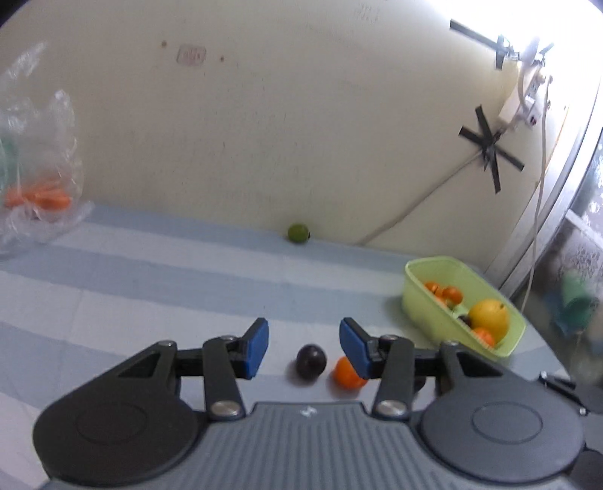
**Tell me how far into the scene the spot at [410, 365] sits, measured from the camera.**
about 7.8 centimetres

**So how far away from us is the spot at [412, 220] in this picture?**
about 47.3 centimetres

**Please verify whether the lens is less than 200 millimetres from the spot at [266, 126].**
no

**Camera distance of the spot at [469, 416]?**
about 5.0 centimetres

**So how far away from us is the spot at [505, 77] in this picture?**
about 32.6 centimetres

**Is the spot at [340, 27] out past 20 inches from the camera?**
no

